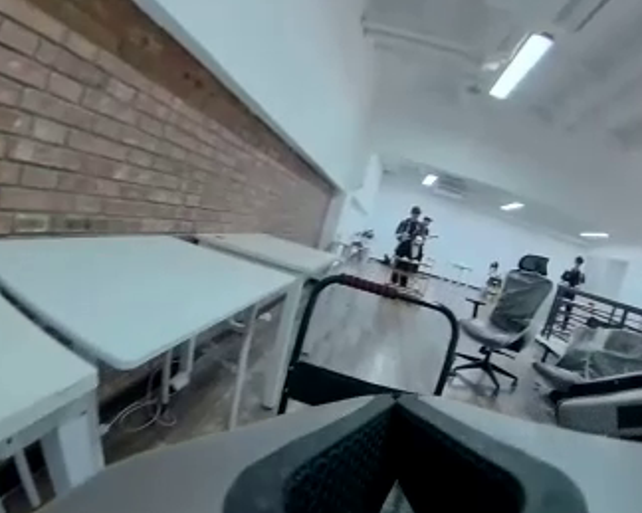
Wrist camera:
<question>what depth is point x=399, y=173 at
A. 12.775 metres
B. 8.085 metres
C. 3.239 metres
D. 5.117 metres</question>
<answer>D</answer>
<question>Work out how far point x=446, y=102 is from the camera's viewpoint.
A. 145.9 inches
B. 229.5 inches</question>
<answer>A</answer>
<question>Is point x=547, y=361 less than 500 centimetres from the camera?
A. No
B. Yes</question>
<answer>B</answer>
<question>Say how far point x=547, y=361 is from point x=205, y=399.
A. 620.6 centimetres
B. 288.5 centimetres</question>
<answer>B</answer>
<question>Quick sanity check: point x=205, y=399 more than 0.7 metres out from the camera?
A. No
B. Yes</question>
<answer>B</answer>
